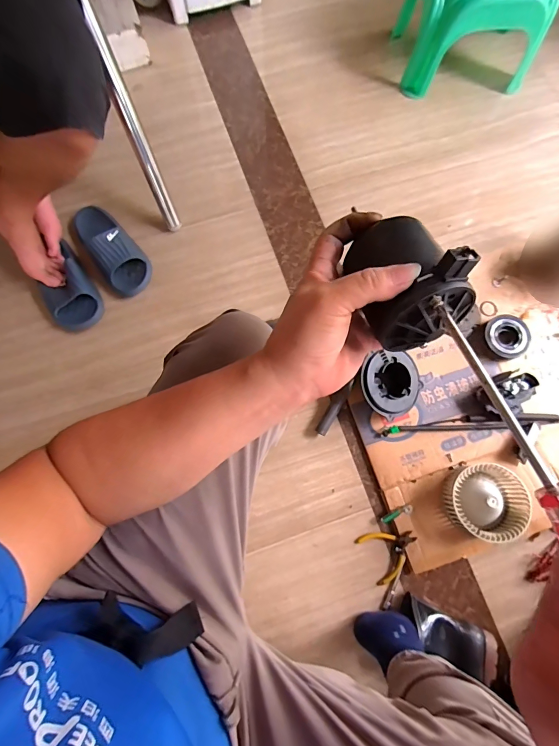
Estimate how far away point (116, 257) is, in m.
0.822
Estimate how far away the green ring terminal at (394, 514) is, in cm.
74.0
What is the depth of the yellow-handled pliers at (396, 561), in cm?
73.5
